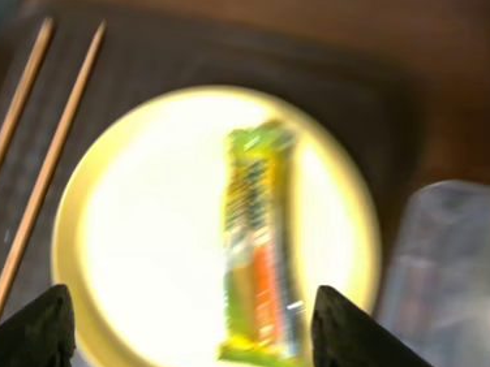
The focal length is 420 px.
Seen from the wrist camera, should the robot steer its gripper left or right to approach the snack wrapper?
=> right
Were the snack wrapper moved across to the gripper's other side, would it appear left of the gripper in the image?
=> yes
